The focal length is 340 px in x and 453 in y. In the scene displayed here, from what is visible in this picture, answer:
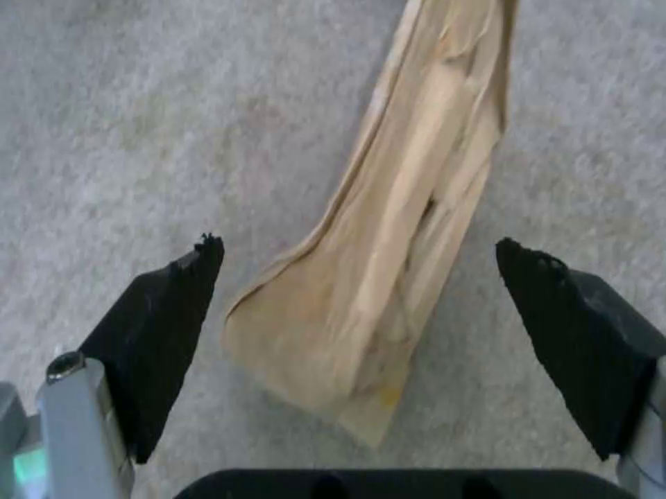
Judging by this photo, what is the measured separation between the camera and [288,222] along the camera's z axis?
0.628 feet

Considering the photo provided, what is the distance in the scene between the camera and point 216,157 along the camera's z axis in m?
0.207

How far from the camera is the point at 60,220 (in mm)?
216

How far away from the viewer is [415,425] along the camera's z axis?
0.161 meters

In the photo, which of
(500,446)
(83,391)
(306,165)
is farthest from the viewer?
(306,165)

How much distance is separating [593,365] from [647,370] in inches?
0.50

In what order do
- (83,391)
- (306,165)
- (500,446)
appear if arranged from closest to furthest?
(83,391), (500,446), (306,165)

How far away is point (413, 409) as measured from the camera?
163mm

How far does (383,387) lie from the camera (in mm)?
161

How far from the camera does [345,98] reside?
20.1cm

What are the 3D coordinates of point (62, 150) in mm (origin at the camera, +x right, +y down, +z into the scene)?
(-183, -51, 227)

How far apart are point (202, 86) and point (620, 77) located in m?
0.242

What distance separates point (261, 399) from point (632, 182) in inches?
8.04

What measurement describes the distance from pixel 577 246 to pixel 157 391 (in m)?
0.186

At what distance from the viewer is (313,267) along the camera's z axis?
171 mm

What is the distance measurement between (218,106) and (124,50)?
0.277 ft

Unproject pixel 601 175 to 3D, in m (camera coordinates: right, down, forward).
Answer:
(0.136, -0.029, 0.171)

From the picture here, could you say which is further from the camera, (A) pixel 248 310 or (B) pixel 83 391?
(A) pixel 248 310

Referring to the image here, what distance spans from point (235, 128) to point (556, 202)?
0.599 ft

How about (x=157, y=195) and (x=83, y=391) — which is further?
(x=157, y=195)

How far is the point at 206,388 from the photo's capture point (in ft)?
0.586

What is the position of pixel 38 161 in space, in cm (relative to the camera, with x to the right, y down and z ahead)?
(-20.0, -4.6, 22.8)
